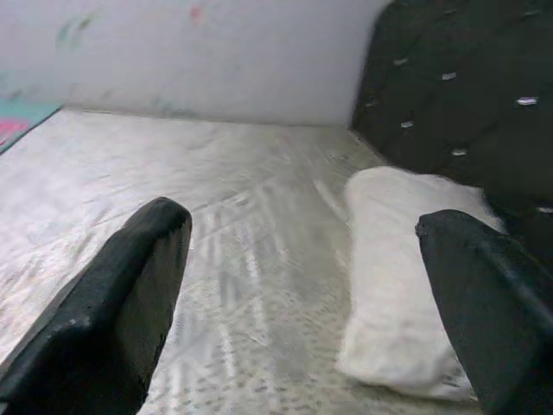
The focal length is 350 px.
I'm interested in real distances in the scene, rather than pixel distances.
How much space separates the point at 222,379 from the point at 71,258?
0.39 m

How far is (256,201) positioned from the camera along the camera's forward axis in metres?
0.97

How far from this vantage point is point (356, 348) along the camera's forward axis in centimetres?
51.7

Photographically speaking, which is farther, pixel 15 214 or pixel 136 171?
pixel 136 171

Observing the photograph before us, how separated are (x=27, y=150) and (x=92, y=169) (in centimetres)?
23.6

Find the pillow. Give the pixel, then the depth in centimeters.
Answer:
(398,267), 59.4 centimeters

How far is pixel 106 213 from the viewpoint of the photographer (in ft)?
2.72

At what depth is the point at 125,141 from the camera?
1200 mm

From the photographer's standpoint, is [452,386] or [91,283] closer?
[91,283]

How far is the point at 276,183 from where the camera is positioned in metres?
1.07

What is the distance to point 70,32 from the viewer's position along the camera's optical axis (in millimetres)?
1285

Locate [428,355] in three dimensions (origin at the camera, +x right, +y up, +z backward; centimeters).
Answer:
(21.4, -21.2, -49.4)

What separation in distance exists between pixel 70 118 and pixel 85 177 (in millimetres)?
490

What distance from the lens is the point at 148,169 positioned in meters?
1.04

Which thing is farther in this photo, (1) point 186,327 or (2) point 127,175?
(2) point 127,175

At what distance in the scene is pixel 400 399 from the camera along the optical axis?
0.53m

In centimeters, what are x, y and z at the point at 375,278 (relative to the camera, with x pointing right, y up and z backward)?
(16.9, -12.6, -59.9)

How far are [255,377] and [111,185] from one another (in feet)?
2.17
